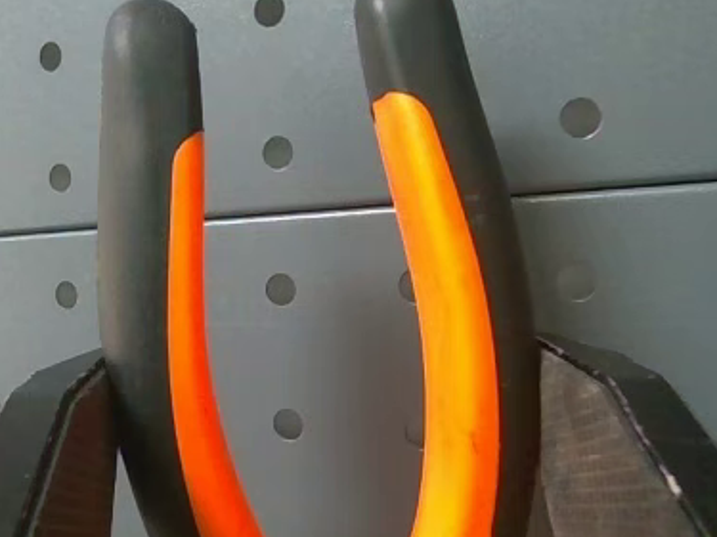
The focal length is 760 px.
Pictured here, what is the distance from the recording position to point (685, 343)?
11.5 cm

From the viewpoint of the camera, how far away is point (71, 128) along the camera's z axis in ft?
0.474

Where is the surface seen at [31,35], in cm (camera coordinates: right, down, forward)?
(-6.6, -4.7, 14.6)

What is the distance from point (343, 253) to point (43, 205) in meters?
0.065

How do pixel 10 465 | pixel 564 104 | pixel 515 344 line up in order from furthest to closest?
pixel 564 104 > pixel 515 344 > pixel 10 465

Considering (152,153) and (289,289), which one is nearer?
(152,153)

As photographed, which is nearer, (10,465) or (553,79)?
(10,465)

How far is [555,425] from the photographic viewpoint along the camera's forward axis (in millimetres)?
91

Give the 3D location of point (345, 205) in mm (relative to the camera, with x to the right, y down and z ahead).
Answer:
(-3, -11, 130)

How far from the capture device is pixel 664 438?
0.074m

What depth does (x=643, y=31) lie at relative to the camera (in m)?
0.115

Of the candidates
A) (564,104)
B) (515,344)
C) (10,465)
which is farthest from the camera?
(564,104)

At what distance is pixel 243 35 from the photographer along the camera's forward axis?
0.437 feet

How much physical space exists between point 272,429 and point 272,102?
58 mm

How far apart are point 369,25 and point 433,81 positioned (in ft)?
0.036

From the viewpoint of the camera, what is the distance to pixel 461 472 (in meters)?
0.085

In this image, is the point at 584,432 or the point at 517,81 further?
the point at 517,81

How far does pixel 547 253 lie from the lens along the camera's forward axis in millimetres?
120

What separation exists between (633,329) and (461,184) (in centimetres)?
4.4

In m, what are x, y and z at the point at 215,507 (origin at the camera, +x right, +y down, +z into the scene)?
(-0.016, 0.027, 0.081)

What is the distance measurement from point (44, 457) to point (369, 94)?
0.057 metres

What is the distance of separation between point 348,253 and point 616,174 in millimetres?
43

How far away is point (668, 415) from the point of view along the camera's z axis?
77 millimetres
